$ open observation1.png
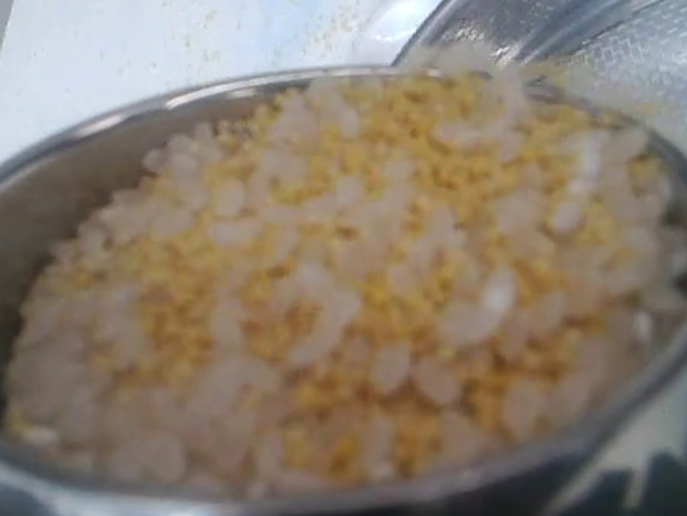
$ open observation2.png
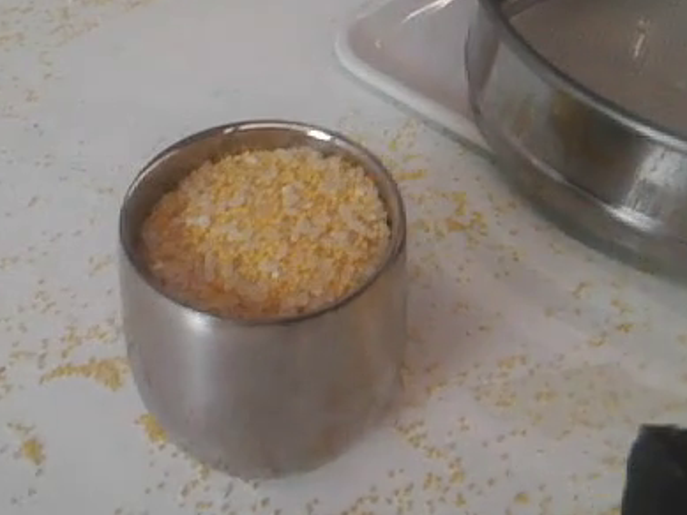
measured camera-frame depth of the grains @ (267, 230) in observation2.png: 20 cm.
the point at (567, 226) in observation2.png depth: 32 cm.
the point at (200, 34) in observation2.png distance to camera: 38 cm.
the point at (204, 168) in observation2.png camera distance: 22 cm.
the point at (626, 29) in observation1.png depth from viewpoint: 24 cm.
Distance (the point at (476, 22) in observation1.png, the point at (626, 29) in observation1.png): 5 cm.
